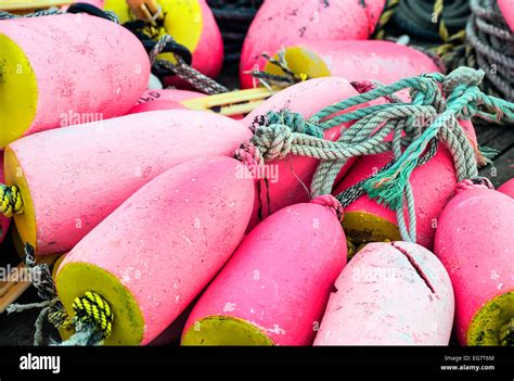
Relative to the camera, the knotted rope bundle near (374, 135) sits at a depth of 5.1 feet.
Relative to the camera, the teal rope knot near (291, 123) sits at a depth of 4.9 feet.
Relative to the camera, the spot at (46, 173) sits at a depth of 4.5 feet.
Relative to the camera, the buoy with yellow end near (163, 249) sits at a depth of 4.2 feet.
Relative to the camera, the pink buoy near (104, 168) sits at a depth of 4.6 feet.
Relative to the camera, the spot at (131, 77) sits at a depth of 5.3 feet.
